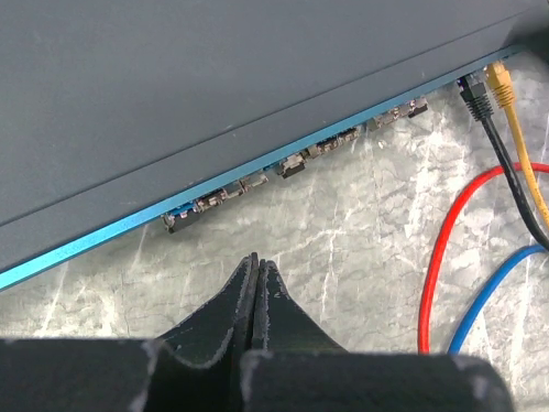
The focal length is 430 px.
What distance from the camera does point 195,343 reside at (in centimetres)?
7.7

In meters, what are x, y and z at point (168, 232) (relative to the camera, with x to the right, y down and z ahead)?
(-0.053, 0.014, 0.217)

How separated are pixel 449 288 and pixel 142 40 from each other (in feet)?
0.750

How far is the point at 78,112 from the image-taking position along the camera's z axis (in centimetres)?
17.1

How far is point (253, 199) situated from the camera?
0.237 metres

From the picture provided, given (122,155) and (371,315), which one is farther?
(371,315)

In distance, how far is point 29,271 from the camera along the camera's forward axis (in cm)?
15.5

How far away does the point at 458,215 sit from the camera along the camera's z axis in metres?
0.288

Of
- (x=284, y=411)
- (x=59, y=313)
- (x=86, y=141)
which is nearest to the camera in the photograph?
(x=284, y=411)

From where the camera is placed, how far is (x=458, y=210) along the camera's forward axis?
285 mm

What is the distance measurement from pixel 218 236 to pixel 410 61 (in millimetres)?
142

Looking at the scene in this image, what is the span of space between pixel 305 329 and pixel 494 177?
0.271m

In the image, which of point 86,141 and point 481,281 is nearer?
point 86,141

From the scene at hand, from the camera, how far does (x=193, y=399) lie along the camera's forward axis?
0.047 metres

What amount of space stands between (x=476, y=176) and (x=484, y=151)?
22 millimetres

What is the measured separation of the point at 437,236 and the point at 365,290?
0.216 ft

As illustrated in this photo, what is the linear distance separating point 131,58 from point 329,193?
130 mm

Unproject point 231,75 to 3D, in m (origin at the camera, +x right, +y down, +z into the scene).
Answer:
(-0.019, -0.059, 0.197)

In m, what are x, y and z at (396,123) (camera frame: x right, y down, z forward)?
(0.080, -0.053, 0.282)

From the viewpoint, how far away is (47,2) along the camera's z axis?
0.568 feet

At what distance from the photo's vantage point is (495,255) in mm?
295

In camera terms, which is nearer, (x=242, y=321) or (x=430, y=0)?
(x=242, y=321)

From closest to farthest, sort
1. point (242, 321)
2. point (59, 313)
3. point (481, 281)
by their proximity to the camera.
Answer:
point (242, 321), point (59, 313), point (481, 281)
